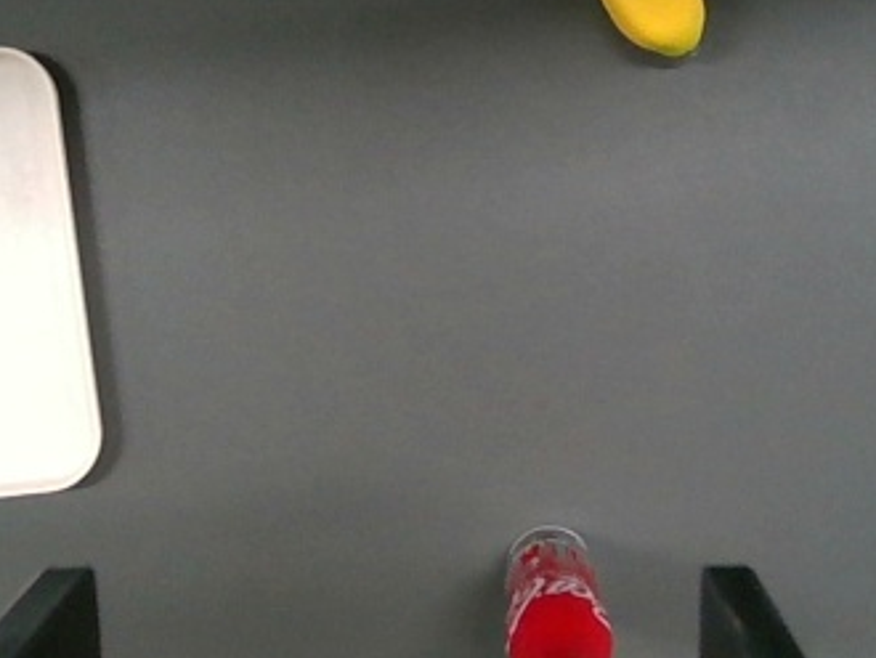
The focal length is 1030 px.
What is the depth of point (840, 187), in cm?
59.4
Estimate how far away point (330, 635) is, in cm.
61.3
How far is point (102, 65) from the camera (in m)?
0.612
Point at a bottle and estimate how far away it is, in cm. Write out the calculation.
Position in the image: (556, 619)
Opposite edges: (508, 640), (611, 640)
Size in pixels = 611 - 508 = 103 px
Actual size: about 4.9 cm
Distance = focal length * actual size / size in pixels = 1030 * 4.9 / 103 = 49.0 cm
